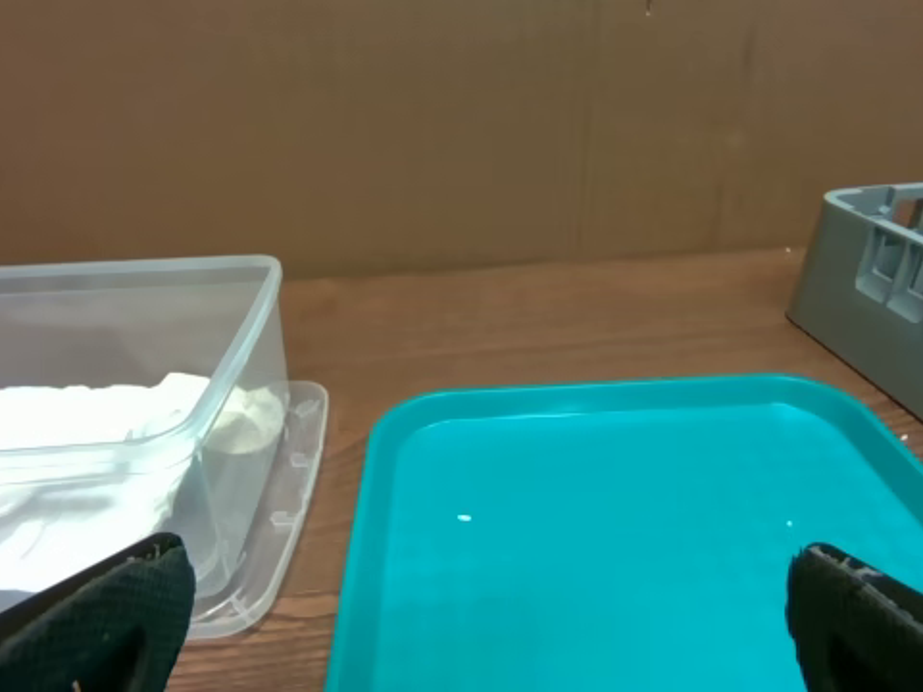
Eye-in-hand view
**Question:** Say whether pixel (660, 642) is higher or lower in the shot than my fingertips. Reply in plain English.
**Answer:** Pixel (660, 642) is lower in the shot.

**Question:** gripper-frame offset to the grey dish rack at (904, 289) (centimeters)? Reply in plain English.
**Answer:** In the end effector's own frame, reaching the grey dish rack at (904, 289) takes a move of 27.1 centimeters right, 7.4 centimeters down and 31.6 centimeters forward.

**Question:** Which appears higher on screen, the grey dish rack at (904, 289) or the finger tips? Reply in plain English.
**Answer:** The grey dish rack at (904, 289) is higher in the frame.

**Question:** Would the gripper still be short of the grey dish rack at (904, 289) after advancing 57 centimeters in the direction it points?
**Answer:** No.

